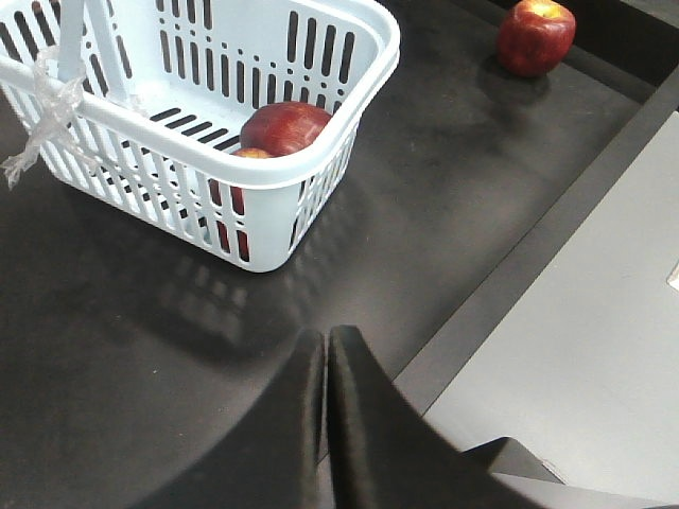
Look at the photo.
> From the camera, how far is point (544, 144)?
542 mm
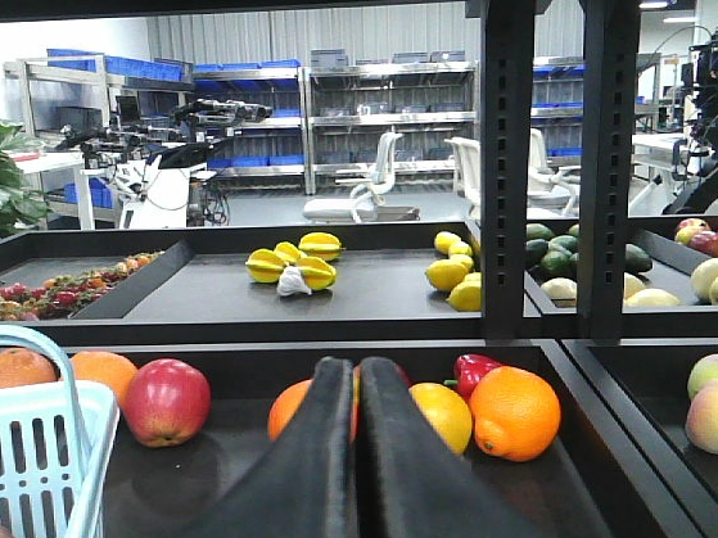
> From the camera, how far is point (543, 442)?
668 mm
